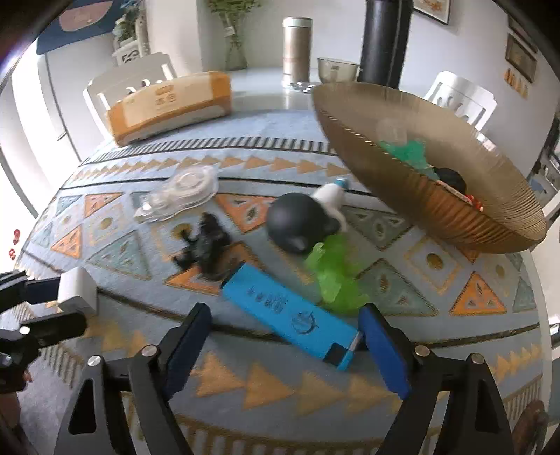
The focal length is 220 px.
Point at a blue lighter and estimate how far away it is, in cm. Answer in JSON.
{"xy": [294, 318], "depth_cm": 10.4}
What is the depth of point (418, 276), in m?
0.130
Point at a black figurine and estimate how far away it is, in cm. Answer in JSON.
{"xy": [205, 250], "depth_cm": 12.3}
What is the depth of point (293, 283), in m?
0.129
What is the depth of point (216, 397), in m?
0.089
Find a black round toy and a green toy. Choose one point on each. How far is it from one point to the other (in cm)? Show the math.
Black round toy: pixel (298, 222), depth ≈ 11.7 cm
Green toy: pixel (327, 261), depth ≈ 11.3 cm
Difference in the image plane ≈ 2.6 cm
Depth difference = 11.7 - 11.3 = 0.4 cm
Distance = √(difference in the image plane² + depth difference²) = √(2.6² + 0.4²) = 2.6 cm
